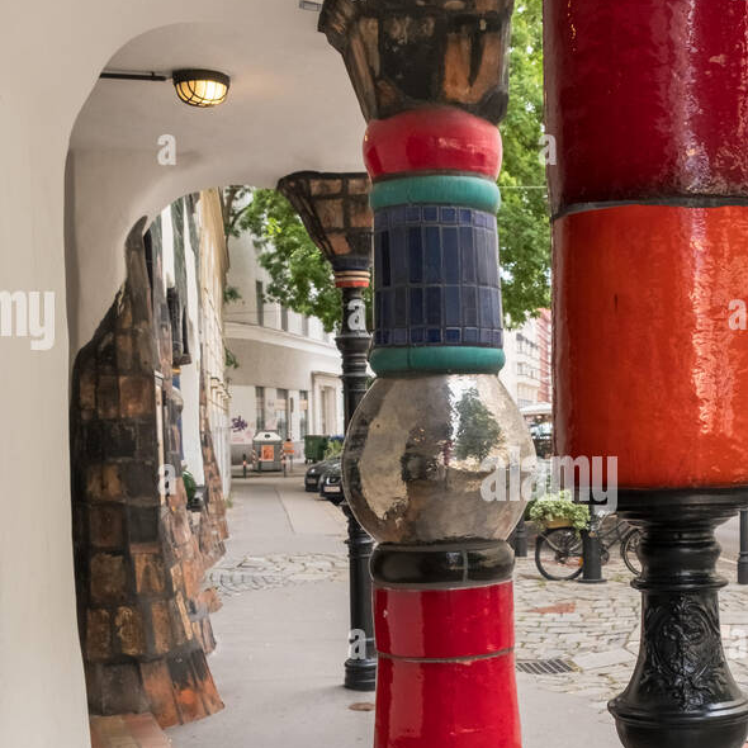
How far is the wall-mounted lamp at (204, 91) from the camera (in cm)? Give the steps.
Edges: (170, 82), (230, 82)
True span ~ 28.9 cm
Apparent span = 230 - 170 = 60 px
Focal length ~ 1270 px
Depth = focal length * true span / apparent span = 1270 * 28.9 / 60 = 611.7 cm
